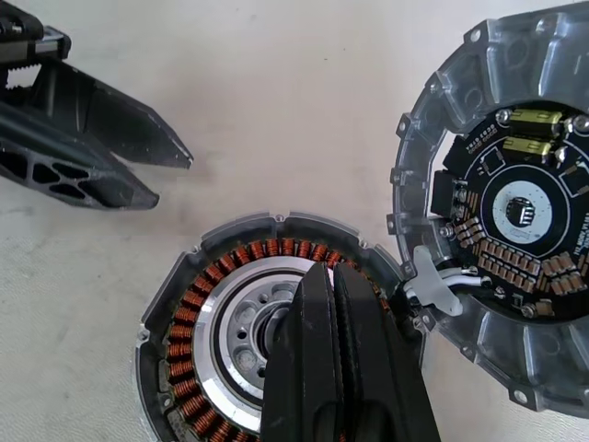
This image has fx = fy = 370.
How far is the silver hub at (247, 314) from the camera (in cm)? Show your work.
True size ≈ 5.2 cm
Opposite edges: (217, 410), (265, 258)
Size in the image = sqrt((265 - 217)^2 + (410 - 258)^2) = 159 px
Depth = focal length * true size / size in the image = 370 * 5.2 / 159 = 12.1 cm
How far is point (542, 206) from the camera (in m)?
0.085
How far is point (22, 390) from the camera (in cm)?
12.7
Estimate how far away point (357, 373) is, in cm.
6.1
